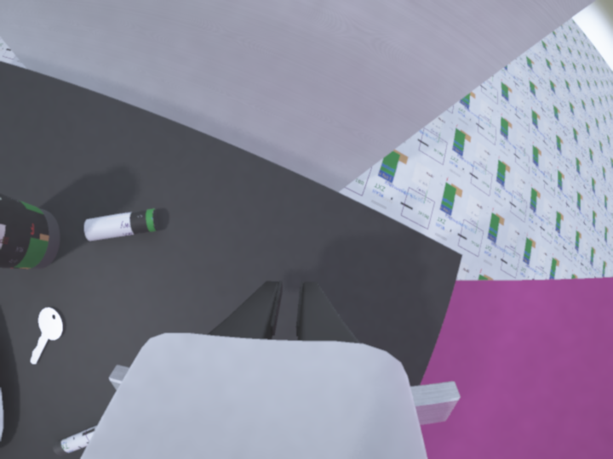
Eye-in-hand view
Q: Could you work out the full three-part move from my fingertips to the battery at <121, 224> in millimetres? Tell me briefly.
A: Looks like 110 mm to the left, 4 mm up and 48 mm forward.
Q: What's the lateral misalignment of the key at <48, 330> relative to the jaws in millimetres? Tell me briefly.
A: About 176 mm to the left.
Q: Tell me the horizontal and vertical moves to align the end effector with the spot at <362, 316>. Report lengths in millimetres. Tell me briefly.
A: You'd go 43 mm to the right and 72 mm down.
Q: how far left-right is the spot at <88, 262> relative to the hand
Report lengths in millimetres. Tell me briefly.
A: Just about 144 mm to the left.
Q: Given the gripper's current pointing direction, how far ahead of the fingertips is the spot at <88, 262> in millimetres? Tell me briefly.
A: 40 mm along the approach axis.
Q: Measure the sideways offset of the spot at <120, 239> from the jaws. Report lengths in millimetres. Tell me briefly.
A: Roughly 120 mm to the left.
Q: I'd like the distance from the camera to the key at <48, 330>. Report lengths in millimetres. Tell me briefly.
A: 144 mm, roughly.
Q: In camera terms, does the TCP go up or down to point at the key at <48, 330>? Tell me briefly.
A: Nudge it down.
